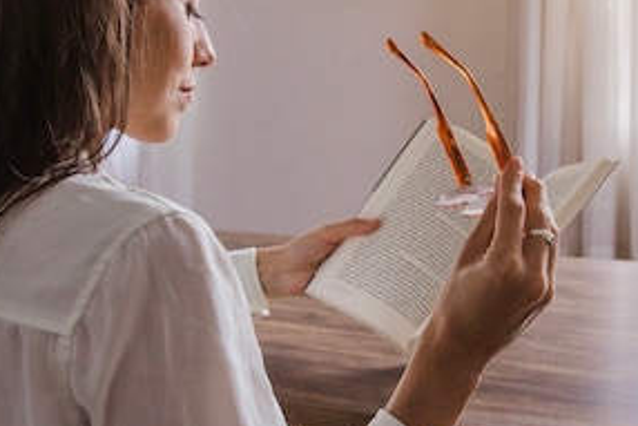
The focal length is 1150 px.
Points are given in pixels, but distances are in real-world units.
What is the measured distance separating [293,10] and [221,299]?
2.53 meters

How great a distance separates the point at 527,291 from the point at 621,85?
192cm

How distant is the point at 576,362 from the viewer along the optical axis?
991 mm

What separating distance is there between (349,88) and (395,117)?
16 cm

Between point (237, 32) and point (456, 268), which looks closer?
point (456, 268)

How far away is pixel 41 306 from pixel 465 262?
0.84ft

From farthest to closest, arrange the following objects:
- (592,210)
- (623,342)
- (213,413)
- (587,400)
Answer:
(592,210) > (623,342) > (587,400) > (213,413)

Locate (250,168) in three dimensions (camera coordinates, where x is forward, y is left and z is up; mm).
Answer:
(3232, 189, 125)

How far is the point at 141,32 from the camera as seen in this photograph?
0.80 metres

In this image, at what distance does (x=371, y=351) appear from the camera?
1.07 meters

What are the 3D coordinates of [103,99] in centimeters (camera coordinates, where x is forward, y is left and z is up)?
(74, 14, 7)

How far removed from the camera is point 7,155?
28.6 inches

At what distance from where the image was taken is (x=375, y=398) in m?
0.91

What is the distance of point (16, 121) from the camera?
73 centimetres

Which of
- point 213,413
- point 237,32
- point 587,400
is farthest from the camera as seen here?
point 237,32

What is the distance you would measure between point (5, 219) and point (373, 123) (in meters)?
2.34

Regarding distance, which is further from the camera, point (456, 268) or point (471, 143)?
point (471, 143)

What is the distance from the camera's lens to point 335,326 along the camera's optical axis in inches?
46.3

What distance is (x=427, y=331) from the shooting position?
707mm

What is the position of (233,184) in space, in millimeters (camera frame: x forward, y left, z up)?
(3272, 241, 82)

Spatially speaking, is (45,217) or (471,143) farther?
(471,143)

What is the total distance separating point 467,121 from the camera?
9.43 ft

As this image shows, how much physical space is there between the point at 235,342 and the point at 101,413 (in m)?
0.08
